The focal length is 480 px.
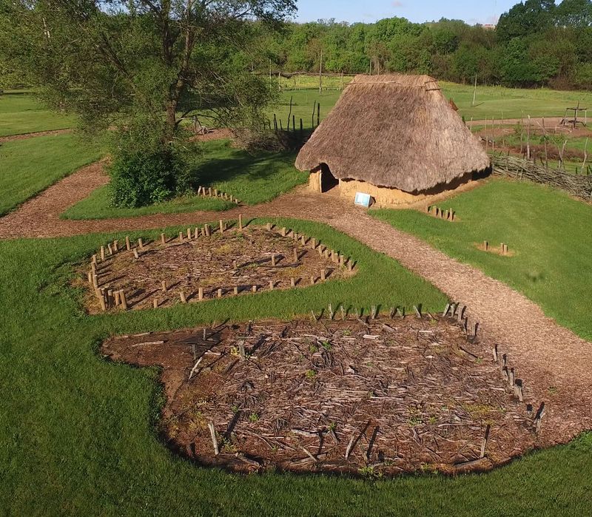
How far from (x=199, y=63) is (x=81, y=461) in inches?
660

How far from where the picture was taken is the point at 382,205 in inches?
729

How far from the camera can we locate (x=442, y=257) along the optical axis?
14.3m

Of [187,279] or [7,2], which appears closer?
[187,279]

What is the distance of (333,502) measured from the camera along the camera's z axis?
621 centimetres

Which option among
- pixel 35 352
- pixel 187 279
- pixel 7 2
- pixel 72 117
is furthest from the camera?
pixel 72 117

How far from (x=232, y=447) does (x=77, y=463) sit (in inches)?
86.7

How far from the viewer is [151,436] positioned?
7.33 m

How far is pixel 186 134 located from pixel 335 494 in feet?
51.3

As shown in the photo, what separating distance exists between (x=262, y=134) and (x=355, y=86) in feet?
15.4

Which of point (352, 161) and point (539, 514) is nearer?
point (539, 514)

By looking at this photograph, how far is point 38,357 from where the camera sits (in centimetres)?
918

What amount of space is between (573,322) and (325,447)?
22.9 ft

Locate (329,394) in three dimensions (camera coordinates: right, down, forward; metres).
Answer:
(0.59, 2.38, 8.33)

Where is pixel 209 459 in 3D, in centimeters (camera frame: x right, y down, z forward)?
(-127, 296, 700)

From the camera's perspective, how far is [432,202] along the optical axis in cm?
1869

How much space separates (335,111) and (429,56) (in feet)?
189

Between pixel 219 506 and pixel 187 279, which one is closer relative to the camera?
pixel 219 506

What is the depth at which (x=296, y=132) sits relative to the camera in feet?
103

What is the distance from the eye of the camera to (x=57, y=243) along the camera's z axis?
1488 cm

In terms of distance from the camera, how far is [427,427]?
7.61 meters

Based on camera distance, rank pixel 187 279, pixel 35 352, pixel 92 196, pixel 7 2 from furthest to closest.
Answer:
1. pixel 92 196
2. pixel 7 2
3. pixel 187 279
4. pixel 35 352

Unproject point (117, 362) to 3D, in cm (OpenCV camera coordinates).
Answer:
(-346, 202, 922)
